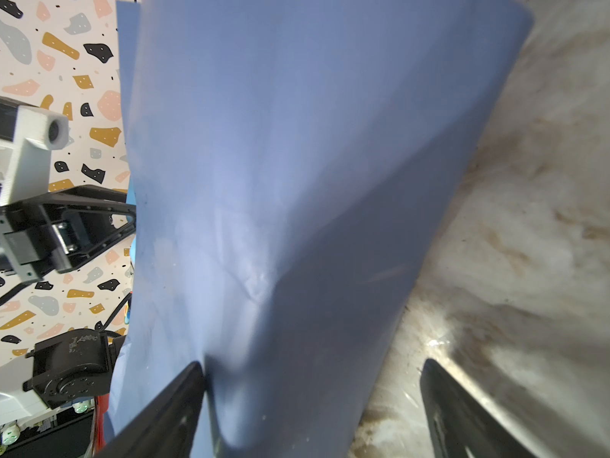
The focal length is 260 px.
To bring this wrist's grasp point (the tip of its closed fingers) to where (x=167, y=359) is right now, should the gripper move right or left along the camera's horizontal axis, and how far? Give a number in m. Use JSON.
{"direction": "left", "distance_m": 0.066}

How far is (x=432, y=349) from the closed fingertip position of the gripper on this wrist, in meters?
0.052

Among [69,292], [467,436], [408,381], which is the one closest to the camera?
[467,436]

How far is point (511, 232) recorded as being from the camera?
83 mm

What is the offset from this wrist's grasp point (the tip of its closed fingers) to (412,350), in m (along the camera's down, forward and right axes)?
(0.000, 0.017, 0.045)

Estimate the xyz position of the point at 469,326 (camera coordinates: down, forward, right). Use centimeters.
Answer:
(3.4, 9.5, 6.2)

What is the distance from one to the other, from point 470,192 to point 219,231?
8.8 centimetres

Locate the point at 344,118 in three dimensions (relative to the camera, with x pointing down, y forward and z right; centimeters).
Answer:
(-1.9, 4.6, 0.7)

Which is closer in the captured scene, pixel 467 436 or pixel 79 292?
pixel 467 436

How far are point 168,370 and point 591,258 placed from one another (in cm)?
16.3

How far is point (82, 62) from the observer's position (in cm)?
51.9

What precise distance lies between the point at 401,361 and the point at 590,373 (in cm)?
6.2

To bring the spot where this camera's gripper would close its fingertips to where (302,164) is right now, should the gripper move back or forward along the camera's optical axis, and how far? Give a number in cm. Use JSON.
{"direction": "back", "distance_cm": 4.6}

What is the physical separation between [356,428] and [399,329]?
63 millimetres

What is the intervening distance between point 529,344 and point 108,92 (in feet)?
2.452

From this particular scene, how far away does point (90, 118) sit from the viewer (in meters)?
0.554

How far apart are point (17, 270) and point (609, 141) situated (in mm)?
369

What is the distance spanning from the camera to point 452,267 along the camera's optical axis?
9.8 centimetres

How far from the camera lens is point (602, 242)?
0.224 feet

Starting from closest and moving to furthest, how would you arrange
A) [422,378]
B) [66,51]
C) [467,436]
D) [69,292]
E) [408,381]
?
[467,436] < [422,378] < [408,381] < [66,51] < [69,292]

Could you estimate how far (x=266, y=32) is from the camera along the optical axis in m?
0.050

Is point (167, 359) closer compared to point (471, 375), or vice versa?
point (471, 375)

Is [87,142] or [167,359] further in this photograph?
[87,142]

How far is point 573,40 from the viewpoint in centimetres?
7.0

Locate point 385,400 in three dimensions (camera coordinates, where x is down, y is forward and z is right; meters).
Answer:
(0.078, 0.124, 0.040)

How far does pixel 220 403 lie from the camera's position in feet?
0.285

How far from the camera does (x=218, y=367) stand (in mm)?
87
